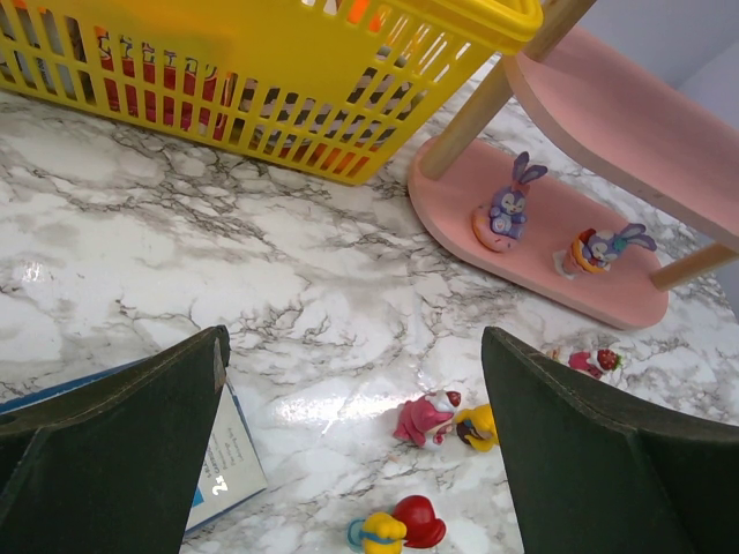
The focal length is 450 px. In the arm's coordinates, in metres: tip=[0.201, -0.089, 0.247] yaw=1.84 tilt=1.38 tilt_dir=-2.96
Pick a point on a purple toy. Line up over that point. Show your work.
Purple toy: at (509, 201)
Spot straight below the gripper: (243, 435)
Error right in the image ≈ 0.237 m
Error up in the image ≈ 0.246 m
Image right, in the arm's axes = (cos(yaw), sin(yaw)) = (cos(1.84), sin(1.84)) = (-0.266, 0.964)
Image up, in the arm's axes = (-sin(yaw), cos(yaw)) = (-0.964, -0.266)
Move = error right × image right + error up × image up = 0.237 × (-0.266, 0.964) + 0.246 × (-0.964, -0.266) = (-0.300, 0.163) m
Goal = tip + move = (0.201, -0.089) + (-0.300, 0.163) = (-0.099, 0.074) m
Length of the move = √((-0.300)² + 0.163²) = 0.341 m
Lined up already (within 0.02 m)? 0.341 ≥ 0.02, so no
